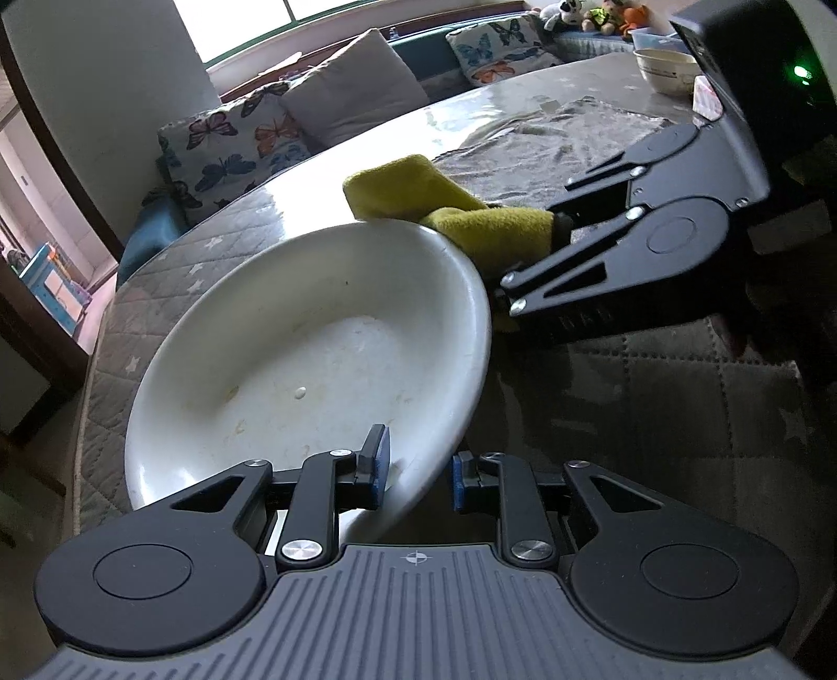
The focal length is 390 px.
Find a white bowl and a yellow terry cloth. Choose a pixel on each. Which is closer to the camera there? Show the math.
White bowl: pixel (364, 317), depth ~ 22.2 cm
Yellow terry cloth: pixel (498, 239), depth ~ 18.2 cm
Compare the depths: 18.2 < 22.2
Closer to the camera: yellow terry cloth
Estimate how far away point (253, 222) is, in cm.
43.0
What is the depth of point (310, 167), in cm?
50.0
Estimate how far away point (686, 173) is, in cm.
11.3
